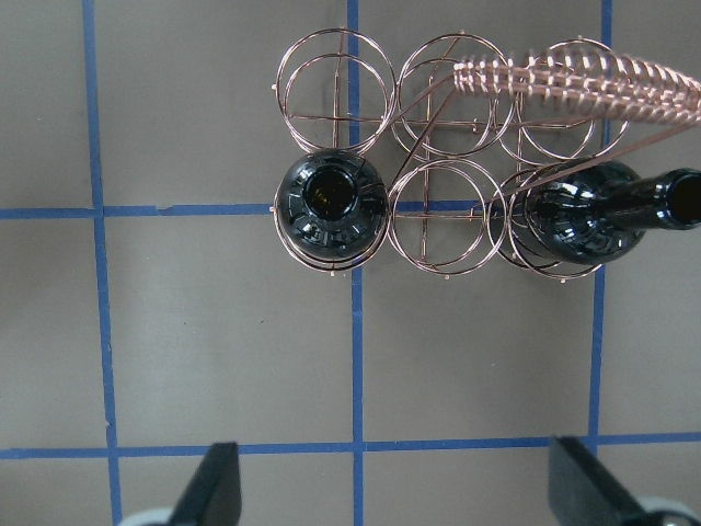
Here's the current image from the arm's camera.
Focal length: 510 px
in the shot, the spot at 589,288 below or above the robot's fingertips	above
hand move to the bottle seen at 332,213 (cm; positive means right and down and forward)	(-2.2, -7.5, +7.8)
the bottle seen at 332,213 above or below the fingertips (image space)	above
